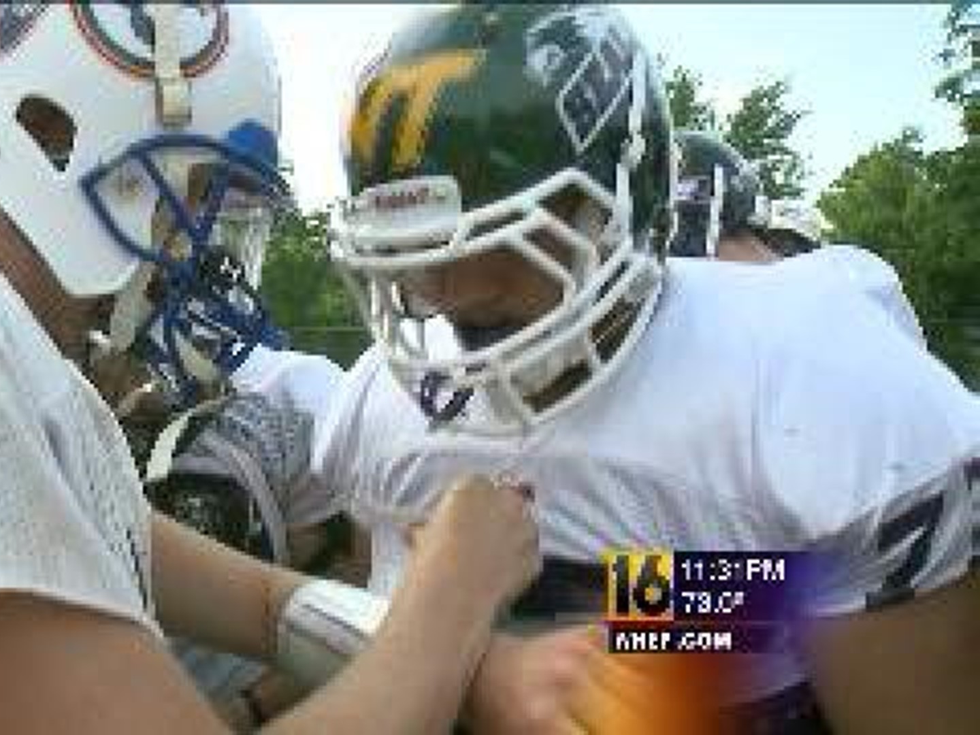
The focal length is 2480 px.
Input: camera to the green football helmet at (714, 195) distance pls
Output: About 3.693 m
